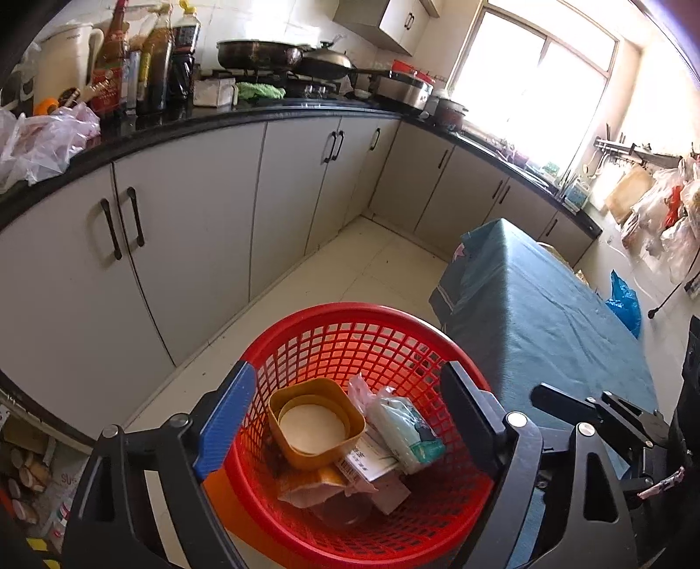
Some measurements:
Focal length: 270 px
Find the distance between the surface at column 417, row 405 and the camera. about 251 mm
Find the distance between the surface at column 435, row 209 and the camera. about 1607 mm
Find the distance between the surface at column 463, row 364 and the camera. about 219 mm
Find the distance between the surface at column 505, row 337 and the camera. about 267 mm
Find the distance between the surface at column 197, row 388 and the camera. about 758 mm
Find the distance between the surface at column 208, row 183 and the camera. about 503 mm
